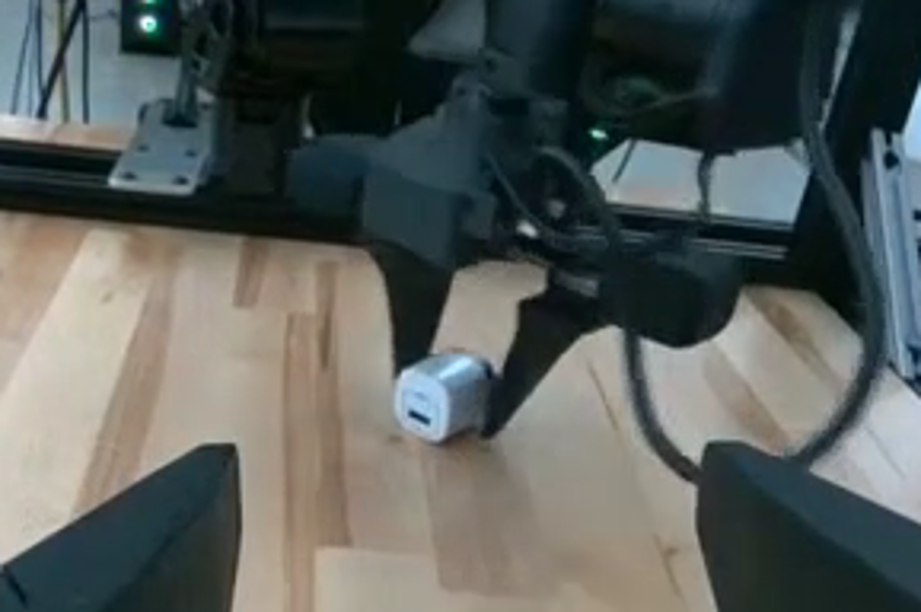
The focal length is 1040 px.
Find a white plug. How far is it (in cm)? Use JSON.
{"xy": [444, 387], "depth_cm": 43.3}
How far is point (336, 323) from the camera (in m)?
0.528
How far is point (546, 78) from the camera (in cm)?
37.8
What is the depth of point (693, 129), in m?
0.340
